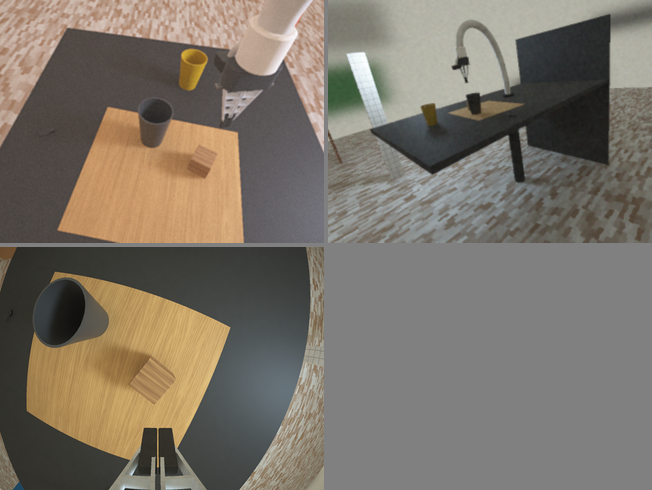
Query: For this image, determine the depth of the spot at pixel [279, 375]. (in centimetres) Number only.
Result: 27.9
Query: For this image, determine the depth of the cube seen at [152, 380]. (in centimetres) Number only.
Result: 21.7
Query: For this image, determine the depth of the cup seen at [67, 314]. (in centimetres) Number only.
Result: 19.9
Query: For this image, determine the depth of the spot at pixel [227, 322]. (in centimetres) Number only.
Result: 25.6
Query: For this image, determine the depth of the spot at pixel [56, 394]. (in centimetres) Number only.
Result: 26.7
